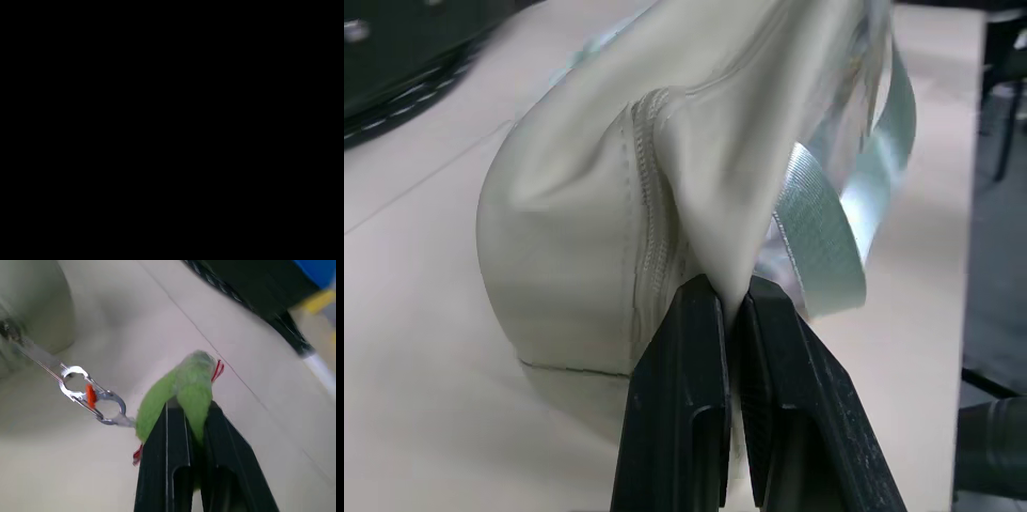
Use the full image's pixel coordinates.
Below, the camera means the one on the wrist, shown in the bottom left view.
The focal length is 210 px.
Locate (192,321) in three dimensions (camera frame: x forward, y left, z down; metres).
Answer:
(0.337, -0.044, -0.105)

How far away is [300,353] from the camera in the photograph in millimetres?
412

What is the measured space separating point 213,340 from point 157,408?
0.883 ft

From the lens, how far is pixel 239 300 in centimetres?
36.3

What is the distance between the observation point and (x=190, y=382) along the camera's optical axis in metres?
0.075

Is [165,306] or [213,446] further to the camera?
[165,306]

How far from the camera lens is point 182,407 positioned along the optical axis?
0.242ft

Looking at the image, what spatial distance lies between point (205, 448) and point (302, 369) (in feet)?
1.469

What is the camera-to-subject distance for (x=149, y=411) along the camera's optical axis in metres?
0.104

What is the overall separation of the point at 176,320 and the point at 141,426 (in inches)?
9.92

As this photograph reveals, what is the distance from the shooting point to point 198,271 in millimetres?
359

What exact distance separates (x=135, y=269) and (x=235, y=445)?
34.0cm

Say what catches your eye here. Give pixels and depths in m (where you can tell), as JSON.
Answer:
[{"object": "silver clip", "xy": [86, 397]}, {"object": "green plush keychain", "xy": [180, 391], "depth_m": 0.077}]

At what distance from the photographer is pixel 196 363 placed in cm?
8.0

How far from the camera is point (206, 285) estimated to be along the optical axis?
38.8 cm

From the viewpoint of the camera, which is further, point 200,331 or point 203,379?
point 200,331

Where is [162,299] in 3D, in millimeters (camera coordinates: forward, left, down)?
(327, 4, -138)
